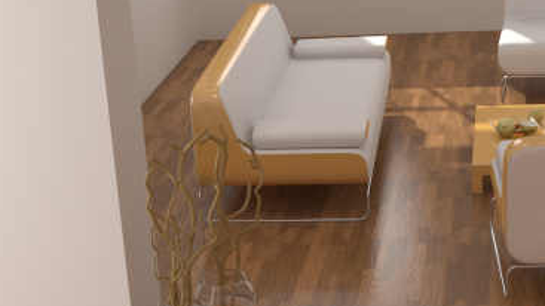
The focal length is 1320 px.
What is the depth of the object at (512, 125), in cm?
674.1
